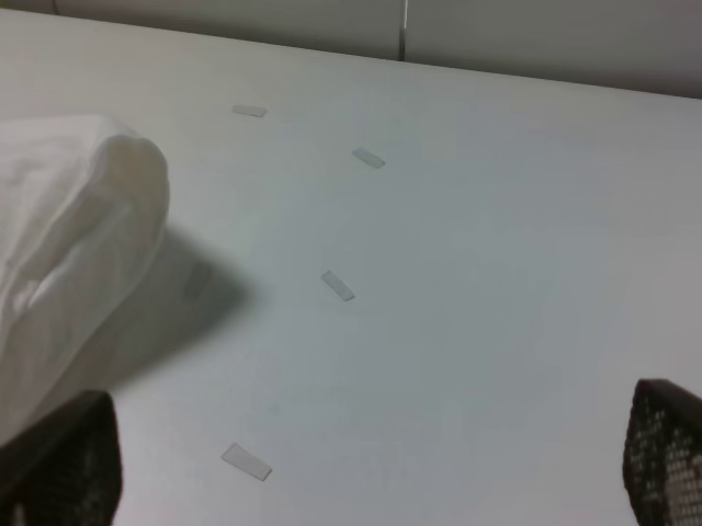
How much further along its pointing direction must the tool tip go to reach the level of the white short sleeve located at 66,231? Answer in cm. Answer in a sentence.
Looking down the gripper's axis, the fingertips are behind the white short sleeve located at 66,231 by 27.7 cm.

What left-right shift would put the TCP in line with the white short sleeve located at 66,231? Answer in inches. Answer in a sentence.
Measured left/right from the fingertips, the white short sleeve located at 66,231 sits 6.4 in left.

